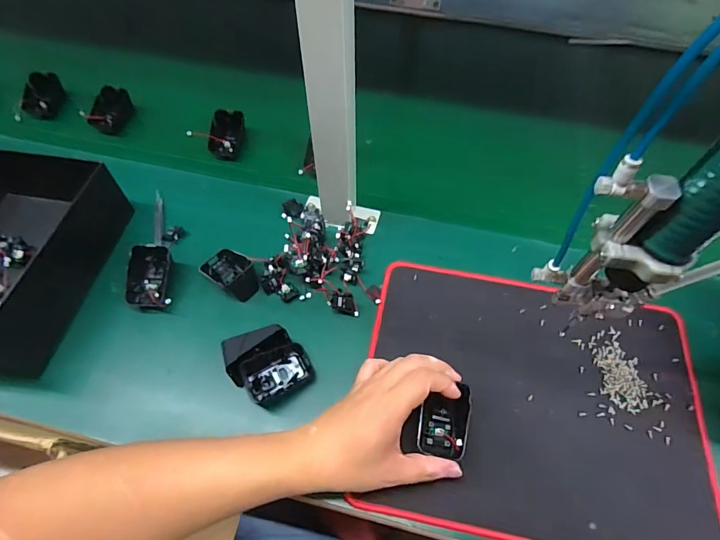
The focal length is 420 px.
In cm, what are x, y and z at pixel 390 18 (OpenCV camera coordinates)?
(5.8, -47.1, 78.8)

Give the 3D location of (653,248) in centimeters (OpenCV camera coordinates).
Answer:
(16.6, -1.2, 23.3)

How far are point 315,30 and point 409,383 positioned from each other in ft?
0.990

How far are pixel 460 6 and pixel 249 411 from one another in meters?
0.805

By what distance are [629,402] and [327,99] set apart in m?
0.425

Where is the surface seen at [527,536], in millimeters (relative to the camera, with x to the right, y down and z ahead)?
(153, 242, 378)

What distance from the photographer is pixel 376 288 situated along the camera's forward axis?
19.61 inches

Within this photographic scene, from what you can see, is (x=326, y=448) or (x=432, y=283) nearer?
(x=326, y=448)

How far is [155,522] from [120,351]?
218mm

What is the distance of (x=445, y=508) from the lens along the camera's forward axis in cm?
38.8

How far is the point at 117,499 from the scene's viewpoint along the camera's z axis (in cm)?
28.1

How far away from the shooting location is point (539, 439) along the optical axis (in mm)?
413

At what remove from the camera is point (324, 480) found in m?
0.341

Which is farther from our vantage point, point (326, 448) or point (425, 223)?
point (425, 223)

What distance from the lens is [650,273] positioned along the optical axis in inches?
9.29

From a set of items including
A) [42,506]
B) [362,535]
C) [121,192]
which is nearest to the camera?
[42,506]

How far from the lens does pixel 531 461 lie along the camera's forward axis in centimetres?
40.5

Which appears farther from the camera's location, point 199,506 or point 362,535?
point 362,535

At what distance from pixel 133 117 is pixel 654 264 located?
2.366 feet

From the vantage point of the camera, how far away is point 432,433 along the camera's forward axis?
15.59 inches

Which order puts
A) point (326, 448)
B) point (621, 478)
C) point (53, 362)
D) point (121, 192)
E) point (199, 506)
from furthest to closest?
point (121, 192) → point (53, 362) → point (621, 478) → point (326, 448) → point (199, 506)

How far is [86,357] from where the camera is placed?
0.460 m

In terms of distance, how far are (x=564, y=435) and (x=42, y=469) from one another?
43.3 centimetres
